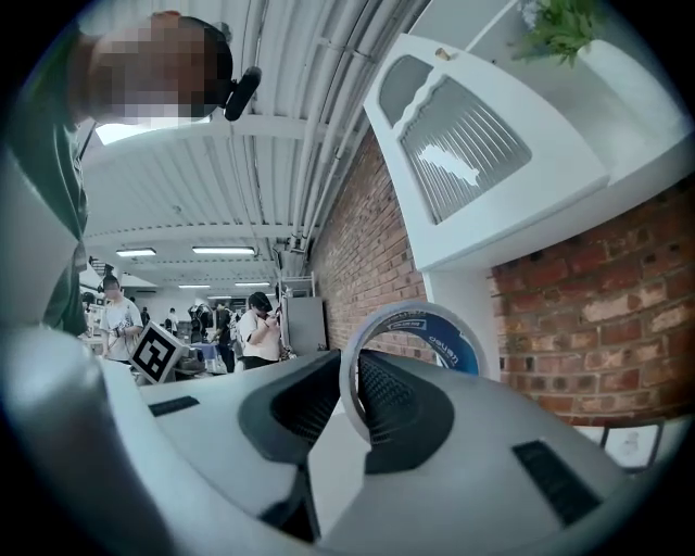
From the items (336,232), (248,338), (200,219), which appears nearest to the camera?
(248,338)

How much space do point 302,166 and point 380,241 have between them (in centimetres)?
108.0

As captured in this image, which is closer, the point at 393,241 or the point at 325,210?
the point at 393,241

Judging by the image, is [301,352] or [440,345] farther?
[301,352]

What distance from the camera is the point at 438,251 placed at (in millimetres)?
248

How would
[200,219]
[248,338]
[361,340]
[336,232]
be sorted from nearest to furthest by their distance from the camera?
[361,340] < [248,338] < [336,232] < [200,219]

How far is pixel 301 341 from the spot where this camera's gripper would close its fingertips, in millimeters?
2256

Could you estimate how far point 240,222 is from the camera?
253.3 centimetres

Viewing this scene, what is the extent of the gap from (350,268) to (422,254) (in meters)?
1.201

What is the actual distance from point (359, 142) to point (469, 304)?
1.525m

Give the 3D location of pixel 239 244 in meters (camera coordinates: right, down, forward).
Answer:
(-2.332, -0.574, 3.064)

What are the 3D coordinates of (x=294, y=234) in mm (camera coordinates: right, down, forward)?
(-899, -620, 2562)

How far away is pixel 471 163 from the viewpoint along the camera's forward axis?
178 millimetres

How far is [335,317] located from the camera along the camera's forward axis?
1986 mm

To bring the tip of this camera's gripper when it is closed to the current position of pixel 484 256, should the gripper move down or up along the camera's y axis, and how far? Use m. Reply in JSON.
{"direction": "up", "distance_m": 0.080}

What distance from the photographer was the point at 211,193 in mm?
1772

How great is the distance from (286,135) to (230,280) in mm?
3872

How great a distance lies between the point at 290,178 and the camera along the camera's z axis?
192.7cm

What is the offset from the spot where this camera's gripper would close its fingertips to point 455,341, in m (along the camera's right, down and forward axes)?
(0.093, 0.004, 0.009)

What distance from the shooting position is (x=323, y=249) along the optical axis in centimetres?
250.1

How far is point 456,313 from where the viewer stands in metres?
0.291

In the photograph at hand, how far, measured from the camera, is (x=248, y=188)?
1.890 metres

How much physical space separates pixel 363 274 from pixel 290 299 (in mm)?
1410

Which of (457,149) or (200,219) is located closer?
(457,149)

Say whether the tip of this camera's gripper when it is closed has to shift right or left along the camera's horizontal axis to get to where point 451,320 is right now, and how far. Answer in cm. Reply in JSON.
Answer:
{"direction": "right", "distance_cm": 8.6}

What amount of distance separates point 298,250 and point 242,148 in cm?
204.7

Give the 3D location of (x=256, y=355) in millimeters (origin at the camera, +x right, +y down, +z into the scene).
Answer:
(-901, 808, 1364)
